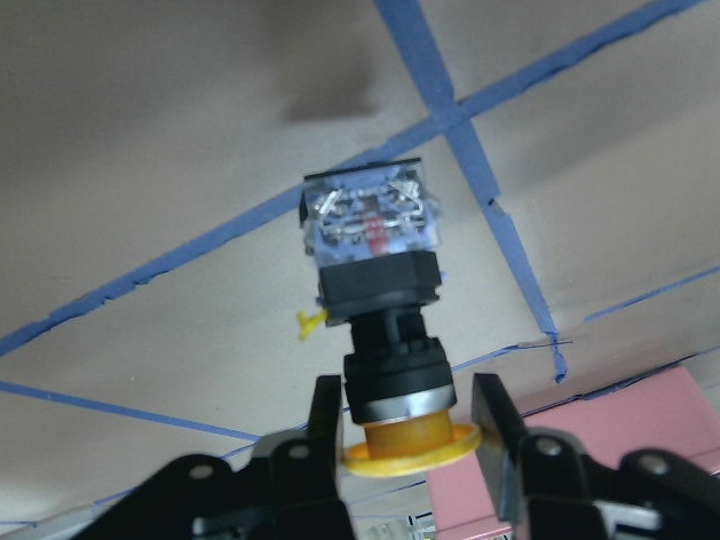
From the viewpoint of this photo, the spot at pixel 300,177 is 17.9 centimeters away.
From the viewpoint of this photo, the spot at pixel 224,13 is 12.6 centimeters away.
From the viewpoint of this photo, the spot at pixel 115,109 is 14.2 centimeters away.
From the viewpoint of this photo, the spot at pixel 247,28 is 13.1 centimeters away.
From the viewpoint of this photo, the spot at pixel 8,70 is 12.7 centimeters away.
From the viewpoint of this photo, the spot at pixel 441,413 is 13.3 centimeters away.
